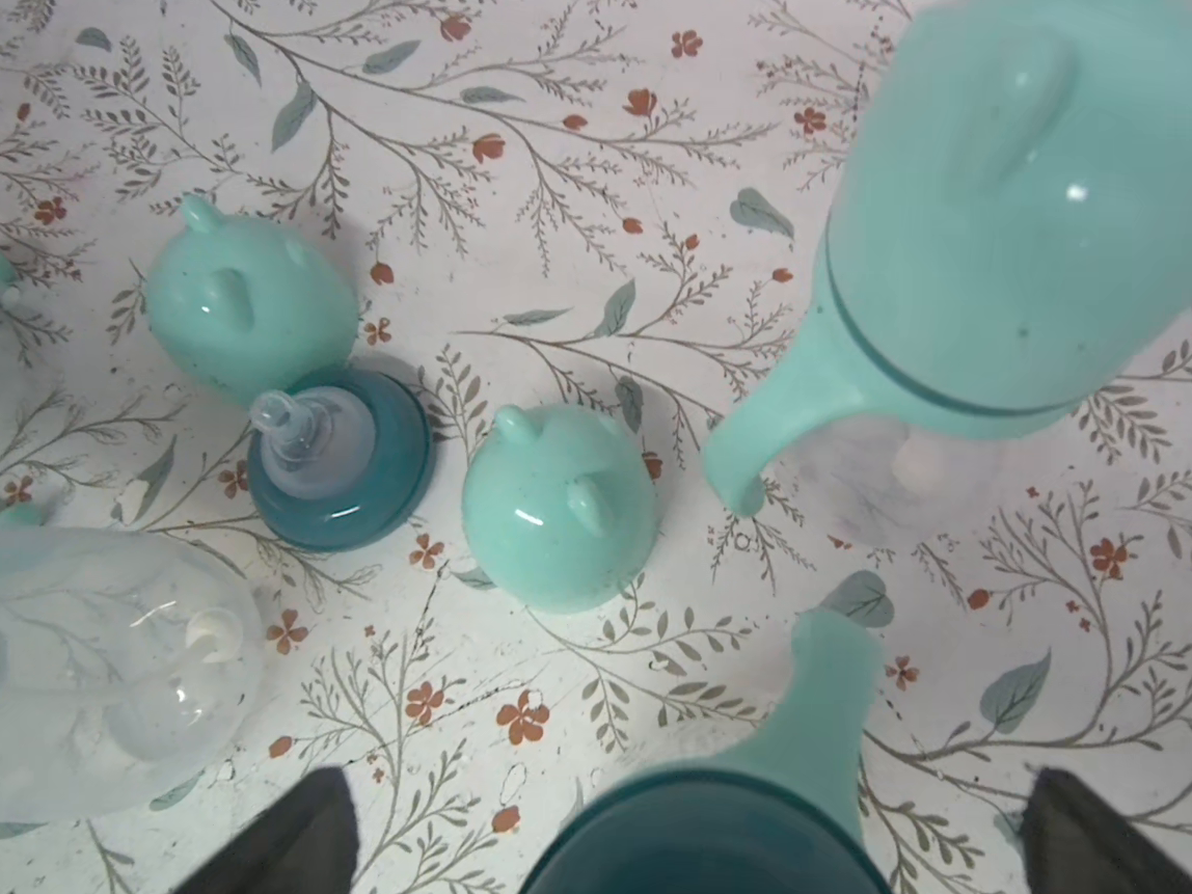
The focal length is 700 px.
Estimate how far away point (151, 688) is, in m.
0.20
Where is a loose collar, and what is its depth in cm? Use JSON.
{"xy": [340, 475], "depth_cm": 24.9}
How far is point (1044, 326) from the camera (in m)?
0.11
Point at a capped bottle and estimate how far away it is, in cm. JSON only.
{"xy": [1040, 239], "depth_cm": 10.3}
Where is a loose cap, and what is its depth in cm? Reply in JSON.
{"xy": [254, 308], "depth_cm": 25.3}
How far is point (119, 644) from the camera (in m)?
0.19
